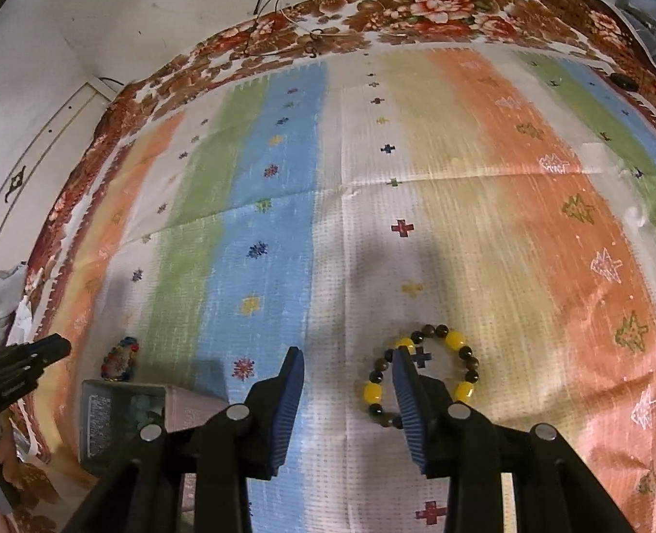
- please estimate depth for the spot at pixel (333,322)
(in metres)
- From the viewpoint of this photo, the spot at pixel (333,322) is 0.238 metres away.
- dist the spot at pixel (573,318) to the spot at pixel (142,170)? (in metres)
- As the crow flies, the spot at pixel (573,318) to the spot at pixel (142,170) is 0.711 metres.
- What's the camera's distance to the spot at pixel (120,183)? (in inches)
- The range from the camera to the spot at pixel (120,183) is 20.7 inches.
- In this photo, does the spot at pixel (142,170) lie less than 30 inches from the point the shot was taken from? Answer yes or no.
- yes
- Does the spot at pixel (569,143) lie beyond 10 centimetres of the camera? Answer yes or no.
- yes
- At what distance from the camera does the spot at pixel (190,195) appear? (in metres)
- Along the camera's viewing axis, the spot at pixel (190,195) is 0.393 metres out.
